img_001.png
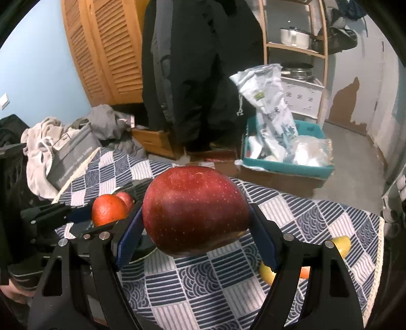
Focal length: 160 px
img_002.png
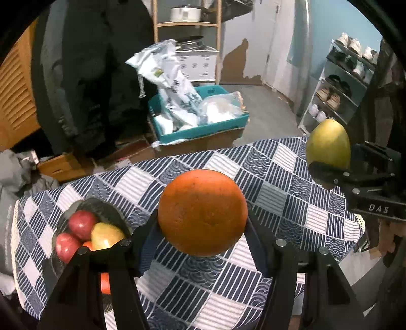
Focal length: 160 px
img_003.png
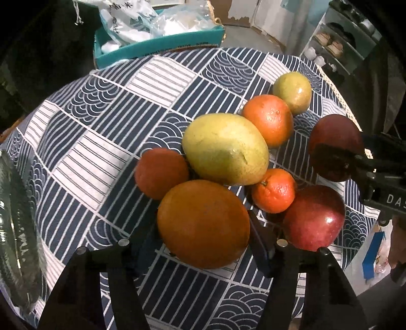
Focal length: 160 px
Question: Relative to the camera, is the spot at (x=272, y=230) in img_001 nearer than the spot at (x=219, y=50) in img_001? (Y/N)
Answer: Y

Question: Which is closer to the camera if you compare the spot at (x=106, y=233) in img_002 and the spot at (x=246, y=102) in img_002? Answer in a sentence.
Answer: The closer one is the spot at (x=106, y=233) in img_002.

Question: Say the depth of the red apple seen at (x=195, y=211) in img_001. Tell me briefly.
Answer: 3.0in from the camera.

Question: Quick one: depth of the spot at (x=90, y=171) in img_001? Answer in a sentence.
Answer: That's 20.8in.

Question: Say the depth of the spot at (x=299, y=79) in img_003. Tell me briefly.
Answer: 6.3in.

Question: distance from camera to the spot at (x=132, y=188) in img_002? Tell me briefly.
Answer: Depth: 12.7in.

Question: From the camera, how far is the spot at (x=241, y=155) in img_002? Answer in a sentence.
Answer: I'd estimate 15.6in.

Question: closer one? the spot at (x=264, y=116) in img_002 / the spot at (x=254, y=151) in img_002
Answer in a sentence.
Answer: The spot at (x=254, y=151) in img_002 is in front.

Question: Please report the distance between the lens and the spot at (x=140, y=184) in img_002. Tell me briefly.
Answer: 12.9in, roughly.

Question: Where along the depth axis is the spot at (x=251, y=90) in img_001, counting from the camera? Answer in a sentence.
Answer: The spot at (x=251, y=90) in img_001 sits about 17.1in away.

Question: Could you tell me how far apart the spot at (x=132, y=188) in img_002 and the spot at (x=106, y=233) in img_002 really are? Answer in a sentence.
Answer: It's about 4.9in.

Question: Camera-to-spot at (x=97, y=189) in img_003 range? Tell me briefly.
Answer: About 5.2in.

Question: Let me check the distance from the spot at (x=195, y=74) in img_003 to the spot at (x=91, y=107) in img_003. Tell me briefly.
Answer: 5.9in or so.

